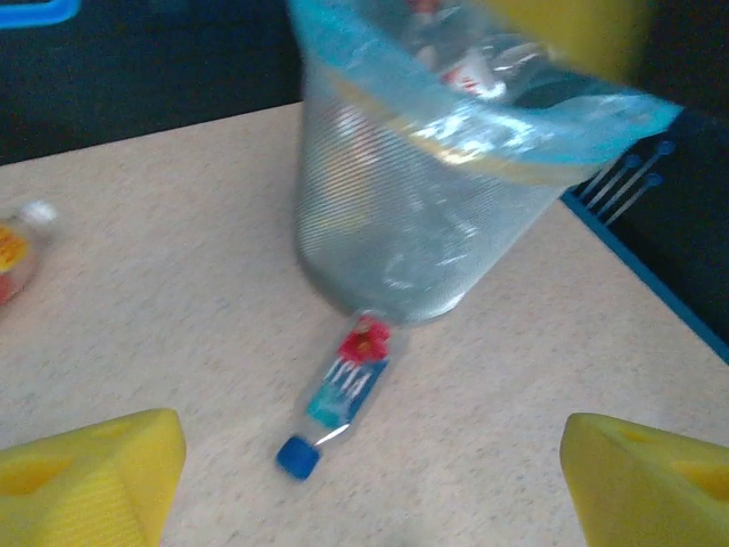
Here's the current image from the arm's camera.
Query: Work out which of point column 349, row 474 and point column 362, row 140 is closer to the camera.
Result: point column 362, row 140
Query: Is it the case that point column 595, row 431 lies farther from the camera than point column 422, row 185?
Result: No
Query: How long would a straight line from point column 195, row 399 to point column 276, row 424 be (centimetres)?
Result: 7.4
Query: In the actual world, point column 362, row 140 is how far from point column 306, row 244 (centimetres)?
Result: 17.1
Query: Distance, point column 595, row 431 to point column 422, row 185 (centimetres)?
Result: 22.6
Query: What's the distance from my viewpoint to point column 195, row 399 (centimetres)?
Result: 38.5
